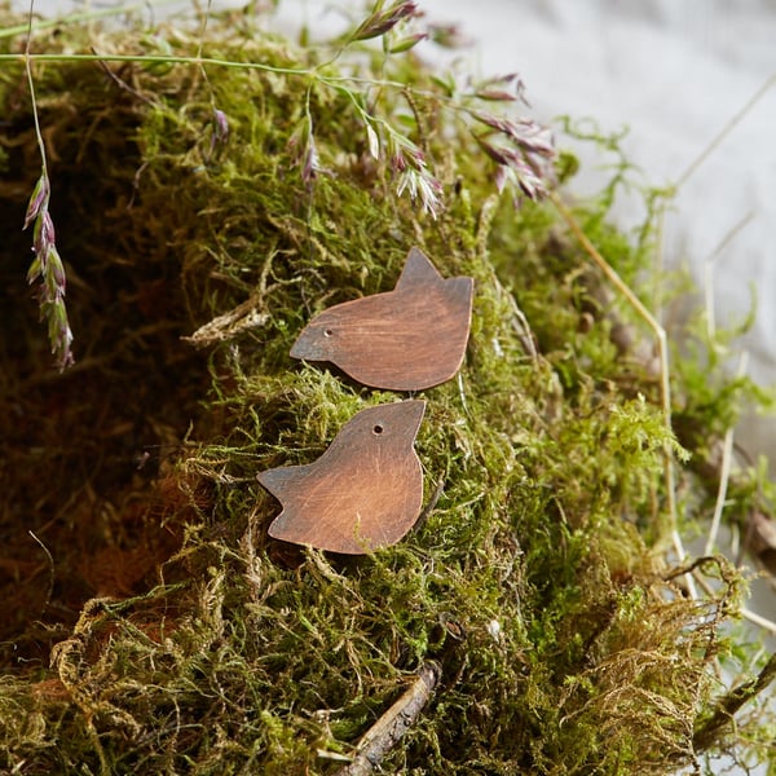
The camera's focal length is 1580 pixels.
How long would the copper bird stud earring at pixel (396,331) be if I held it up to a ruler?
My estimate is 1.9 cm.
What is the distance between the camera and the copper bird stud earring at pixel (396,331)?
The copper bird stud earring at pixel (396,331) sits about 16.2 cm away.
